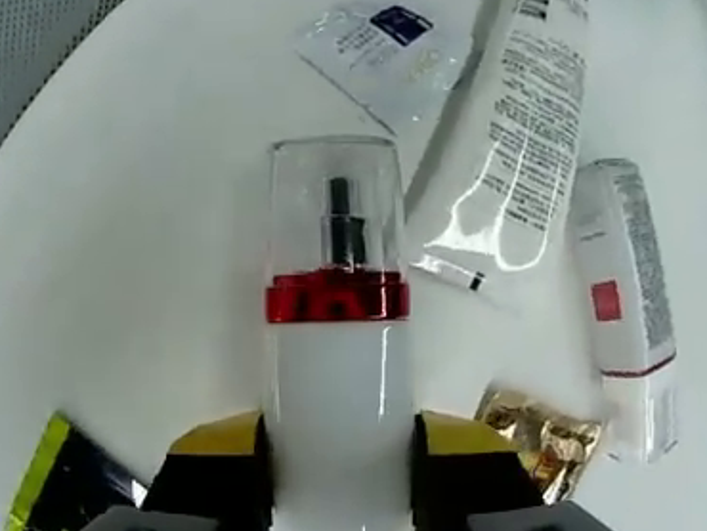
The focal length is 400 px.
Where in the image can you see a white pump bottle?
(337, 411)

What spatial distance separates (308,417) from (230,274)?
0.061 meters

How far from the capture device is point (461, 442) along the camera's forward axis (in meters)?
0.090

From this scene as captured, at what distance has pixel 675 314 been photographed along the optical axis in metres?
0.156

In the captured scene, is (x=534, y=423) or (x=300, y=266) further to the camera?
(x=534, y=423)

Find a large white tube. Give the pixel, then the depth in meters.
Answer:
(514, 104), 0.132 meters

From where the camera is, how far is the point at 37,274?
0.399ft

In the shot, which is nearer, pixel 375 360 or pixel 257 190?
pixel 375 360

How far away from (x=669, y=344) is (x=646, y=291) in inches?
1.02

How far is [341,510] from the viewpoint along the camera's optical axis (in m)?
0.088

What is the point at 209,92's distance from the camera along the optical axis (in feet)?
0.460

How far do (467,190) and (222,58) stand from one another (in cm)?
10.9

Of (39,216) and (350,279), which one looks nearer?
(350,279)

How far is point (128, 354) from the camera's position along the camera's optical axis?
12.4 centimetres

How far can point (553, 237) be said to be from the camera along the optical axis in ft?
0.443

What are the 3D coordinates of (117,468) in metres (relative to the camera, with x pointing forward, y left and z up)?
(0.115, 0.084, -0.076)

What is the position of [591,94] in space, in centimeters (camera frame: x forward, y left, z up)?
(16.6, -12.1, 8.4)

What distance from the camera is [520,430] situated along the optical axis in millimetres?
136

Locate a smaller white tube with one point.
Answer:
(627, 297)

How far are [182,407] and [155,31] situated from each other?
155 mm
